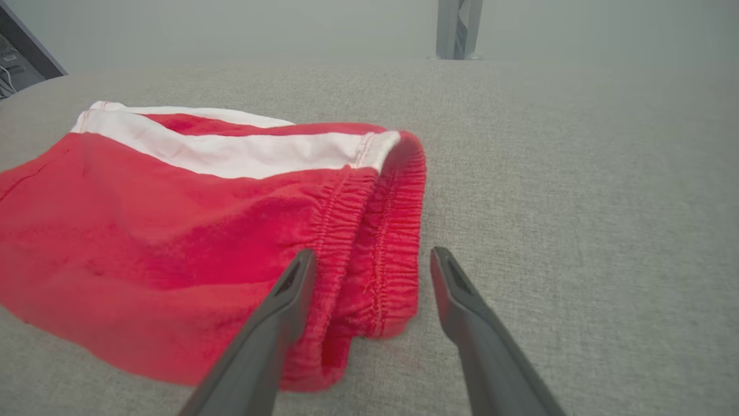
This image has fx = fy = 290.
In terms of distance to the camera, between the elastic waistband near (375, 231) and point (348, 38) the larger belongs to point (348, 38).
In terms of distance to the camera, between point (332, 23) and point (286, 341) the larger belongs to point (332, 23).
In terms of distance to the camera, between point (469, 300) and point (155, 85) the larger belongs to point (155, 85).
